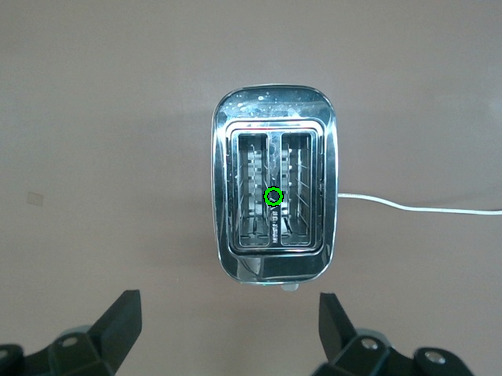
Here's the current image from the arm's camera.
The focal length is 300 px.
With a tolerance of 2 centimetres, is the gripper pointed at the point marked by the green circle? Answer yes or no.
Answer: no
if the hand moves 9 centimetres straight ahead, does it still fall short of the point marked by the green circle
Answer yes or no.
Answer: yes
